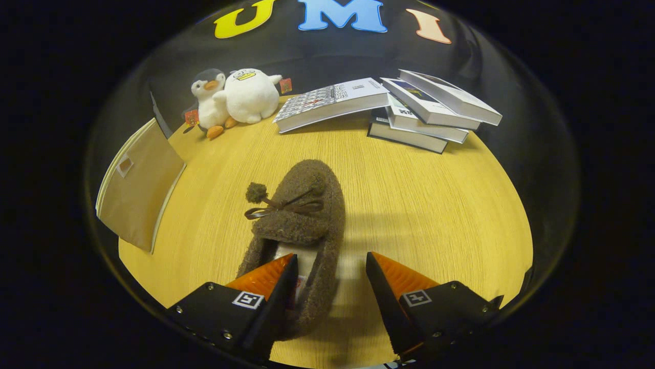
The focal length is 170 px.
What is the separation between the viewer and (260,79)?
31.0cm

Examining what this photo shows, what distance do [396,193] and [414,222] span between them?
0.05 m

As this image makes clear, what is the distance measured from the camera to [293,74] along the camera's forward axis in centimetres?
49.4

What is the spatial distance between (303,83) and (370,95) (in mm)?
443

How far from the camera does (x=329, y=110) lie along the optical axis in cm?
28.9

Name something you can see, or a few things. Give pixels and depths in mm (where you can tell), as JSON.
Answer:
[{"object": "brown fleece shoe", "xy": [302, 225]}, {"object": "wooden table", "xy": [435, 204], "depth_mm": 210}, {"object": "beige fabric storage box", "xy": [138, 195]}]

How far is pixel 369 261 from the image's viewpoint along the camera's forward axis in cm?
14.1

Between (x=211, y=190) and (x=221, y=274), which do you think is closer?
(x=221, y=274)

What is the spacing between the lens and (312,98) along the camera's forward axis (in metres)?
0.33

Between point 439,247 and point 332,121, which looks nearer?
point 439,247

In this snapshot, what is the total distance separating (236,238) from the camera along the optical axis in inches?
7.80

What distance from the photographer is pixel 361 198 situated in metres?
0.22

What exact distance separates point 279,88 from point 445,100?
0.43 meters

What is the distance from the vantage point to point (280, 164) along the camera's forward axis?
271 mm

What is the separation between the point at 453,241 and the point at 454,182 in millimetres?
123

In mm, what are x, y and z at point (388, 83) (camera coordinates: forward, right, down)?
(313, 138, -301)

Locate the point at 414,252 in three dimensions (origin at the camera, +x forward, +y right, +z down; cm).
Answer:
(17.3, 10.0, 8.6)
